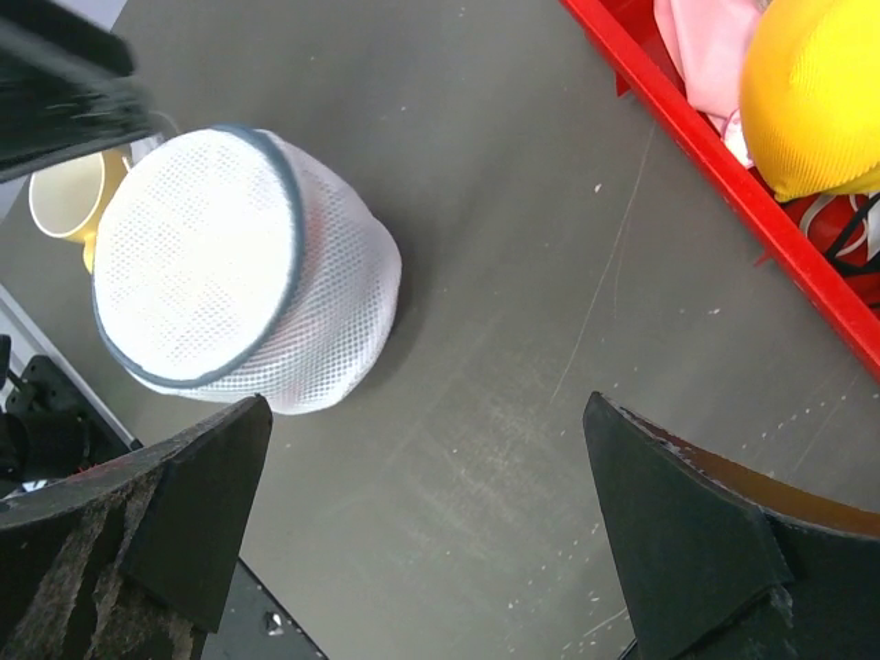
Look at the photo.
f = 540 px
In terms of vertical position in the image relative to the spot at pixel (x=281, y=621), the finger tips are further up.
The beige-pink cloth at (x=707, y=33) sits 33.4 cm from the gripper's fingertips.
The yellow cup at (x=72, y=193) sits 43.3 cm from the gripper's fingertips.
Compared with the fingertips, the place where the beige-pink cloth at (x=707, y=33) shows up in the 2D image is higher.
